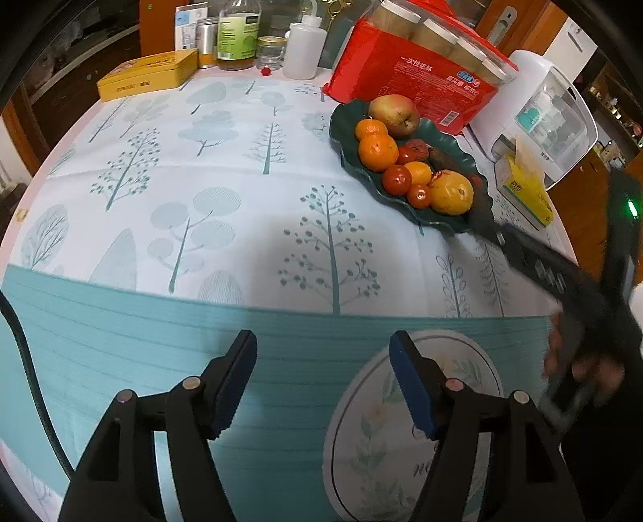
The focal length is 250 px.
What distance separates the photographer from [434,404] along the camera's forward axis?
6.6 cm

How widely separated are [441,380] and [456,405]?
15mm

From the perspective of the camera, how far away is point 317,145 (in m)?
0.264

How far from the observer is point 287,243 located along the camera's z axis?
0.666 ft

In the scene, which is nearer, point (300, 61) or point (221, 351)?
point (221, 351)

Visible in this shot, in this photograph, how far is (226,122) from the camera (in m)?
0.251

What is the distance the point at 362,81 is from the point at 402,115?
0.308ft

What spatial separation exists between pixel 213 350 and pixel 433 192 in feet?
0.827

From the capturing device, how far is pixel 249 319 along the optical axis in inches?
6.75

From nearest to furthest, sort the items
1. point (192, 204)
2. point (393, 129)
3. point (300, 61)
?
point (192, 204) → point (393, 129) → point (300, 61)

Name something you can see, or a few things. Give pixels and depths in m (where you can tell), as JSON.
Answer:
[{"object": "yellow tin", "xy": [148, 74]}, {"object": "plate", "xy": [446, 138], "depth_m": 0.326}]

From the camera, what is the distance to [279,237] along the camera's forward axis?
203mm

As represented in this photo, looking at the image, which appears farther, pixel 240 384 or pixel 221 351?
pixel 221 351

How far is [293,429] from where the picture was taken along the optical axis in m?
0.147

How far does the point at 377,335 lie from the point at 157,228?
20.7cm

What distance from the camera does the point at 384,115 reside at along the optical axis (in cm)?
26.0

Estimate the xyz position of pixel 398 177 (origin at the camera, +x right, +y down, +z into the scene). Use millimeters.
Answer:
(78, -94, 225)

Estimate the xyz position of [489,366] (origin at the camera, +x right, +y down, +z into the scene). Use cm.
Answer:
(17.9, 9.9, 20.2)
